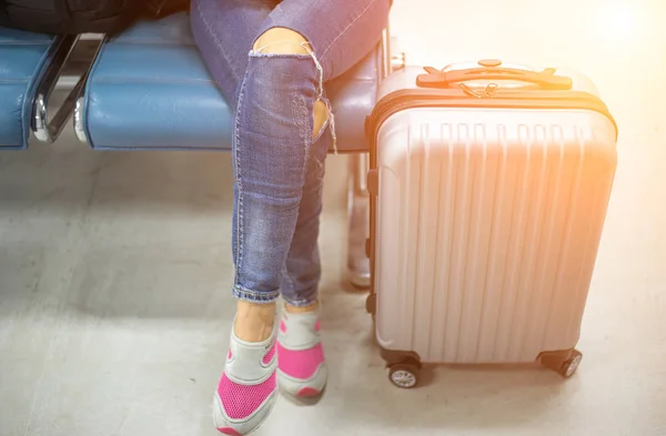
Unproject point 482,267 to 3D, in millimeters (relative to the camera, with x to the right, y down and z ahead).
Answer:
(241, 81, 1197)

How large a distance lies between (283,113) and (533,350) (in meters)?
0.63

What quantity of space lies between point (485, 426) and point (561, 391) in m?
0.16

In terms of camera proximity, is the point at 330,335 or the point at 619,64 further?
the point at 619,64

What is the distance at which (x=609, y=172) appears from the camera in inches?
42.6

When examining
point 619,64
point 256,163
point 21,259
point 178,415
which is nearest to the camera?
point 256,163

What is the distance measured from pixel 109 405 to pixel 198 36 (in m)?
0.68

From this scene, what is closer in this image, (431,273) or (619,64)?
(431,273)

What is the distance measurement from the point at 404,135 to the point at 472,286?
301 mm

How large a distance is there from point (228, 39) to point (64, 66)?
1.32 ft

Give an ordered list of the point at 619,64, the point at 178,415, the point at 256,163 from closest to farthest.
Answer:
the point at 256,163
the point at 178,415
the point at 619,64

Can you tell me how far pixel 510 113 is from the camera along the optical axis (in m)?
1.08

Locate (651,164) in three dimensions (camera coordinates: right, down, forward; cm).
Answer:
(78, -13, 181)

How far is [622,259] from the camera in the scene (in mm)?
1600

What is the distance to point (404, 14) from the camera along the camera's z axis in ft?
7.47

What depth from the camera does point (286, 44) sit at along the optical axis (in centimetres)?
107

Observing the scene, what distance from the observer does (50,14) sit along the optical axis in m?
1.36

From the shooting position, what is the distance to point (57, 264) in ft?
5.25

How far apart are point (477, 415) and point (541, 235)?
0.36 meters

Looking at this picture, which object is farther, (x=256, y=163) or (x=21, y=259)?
(x=21, y=259)

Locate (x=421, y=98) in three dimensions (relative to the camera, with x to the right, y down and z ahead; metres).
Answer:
(0.13, -0.18, 1.11)

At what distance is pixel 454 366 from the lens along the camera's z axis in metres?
1.40

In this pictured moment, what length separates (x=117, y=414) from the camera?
1314 mm
